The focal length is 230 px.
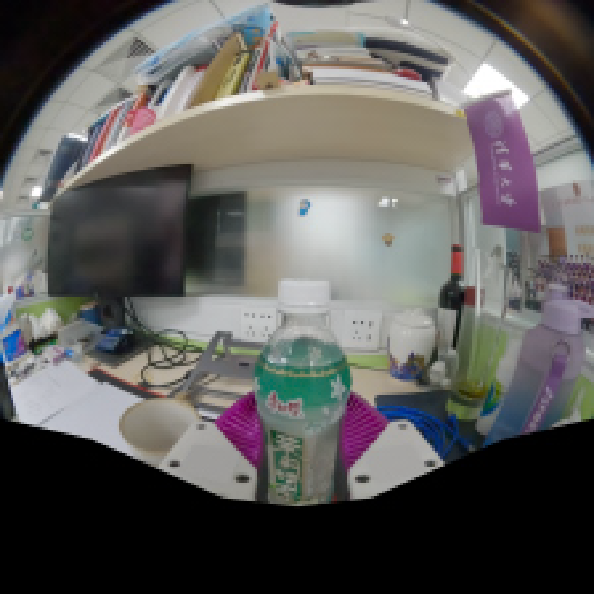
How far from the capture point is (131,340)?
1.670 ft

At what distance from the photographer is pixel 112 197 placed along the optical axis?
0.40 meters

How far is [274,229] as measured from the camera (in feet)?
1.71

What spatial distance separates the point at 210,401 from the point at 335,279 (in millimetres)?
361

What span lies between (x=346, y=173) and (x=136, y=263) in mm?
532

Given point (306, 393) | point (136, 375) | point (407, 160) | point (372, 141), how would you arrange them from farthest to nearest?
point (407, 160) → point (136, 375) → point (372, 141) → point (306, 393)

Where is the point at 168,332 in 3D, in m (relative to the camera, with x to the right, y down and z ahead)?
(-0.354, 0.100, 0.559)

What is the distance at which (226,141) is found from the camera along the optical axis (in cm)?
36.2

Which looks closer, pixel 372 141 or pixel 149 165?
pixel 372 141

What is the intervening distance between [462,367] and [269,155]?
56.9 cm

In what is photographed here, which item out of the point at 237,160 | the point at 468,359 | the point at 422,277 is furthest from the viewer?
the point at 422,277

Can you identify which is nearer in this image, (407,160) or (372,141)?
(372,141)

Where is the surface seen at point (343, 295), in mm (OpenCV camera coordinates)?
(104, -1, 522)

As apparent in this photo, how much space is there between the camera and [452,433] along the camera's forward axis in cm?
22.4

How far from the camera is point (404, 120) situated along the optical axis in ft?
0.84

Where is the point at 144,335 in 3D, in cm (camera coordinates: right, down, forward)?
(-42.9, 11.0, 54.0)

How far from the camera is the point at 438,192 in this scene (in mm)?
432

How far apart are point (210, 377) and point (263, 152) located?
475mm

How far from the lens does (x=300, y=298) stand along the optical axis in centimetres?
11.1

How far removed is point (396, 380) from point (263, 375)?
0.41 meters

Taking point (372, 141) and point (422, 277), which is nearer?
point (372, 141)

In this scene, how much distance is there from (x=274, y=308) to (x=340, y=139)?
1.240 feet

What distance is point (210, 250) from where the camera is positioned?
551 millimetres
